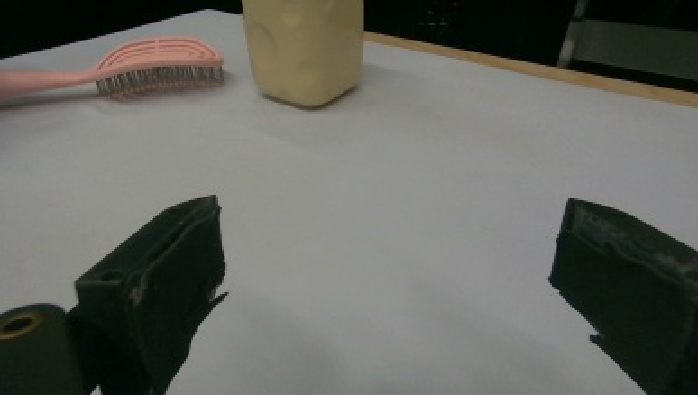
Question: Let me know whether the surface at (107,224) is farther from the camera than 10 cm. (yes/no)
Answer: yes

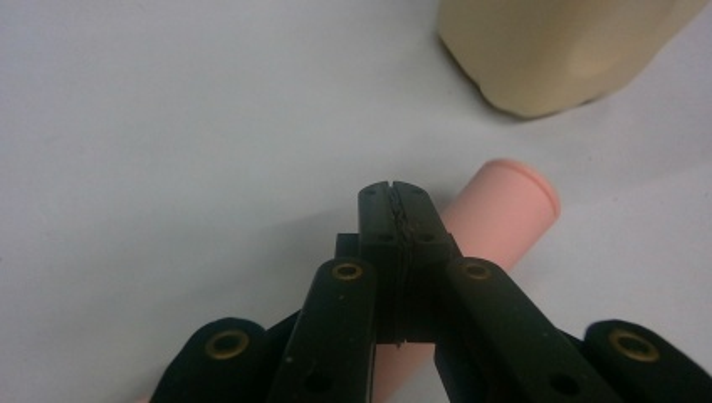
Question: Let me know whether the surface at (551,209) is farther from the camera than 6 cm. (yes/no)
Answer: yes

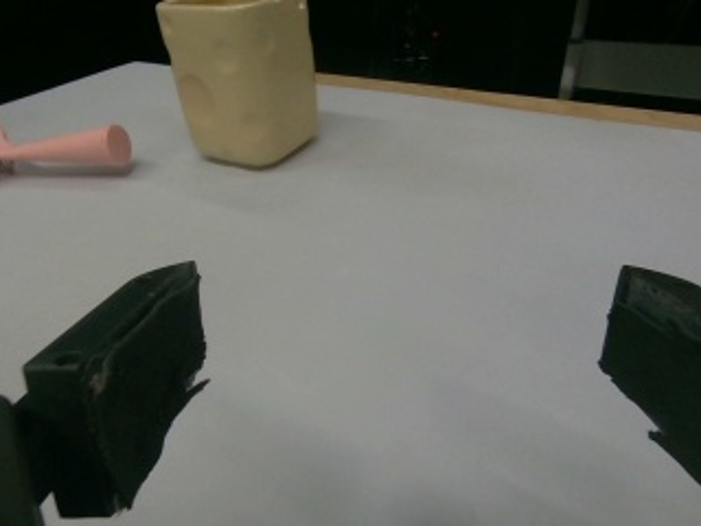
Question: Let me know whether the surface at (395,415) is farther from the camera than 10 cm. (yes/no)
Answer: yes

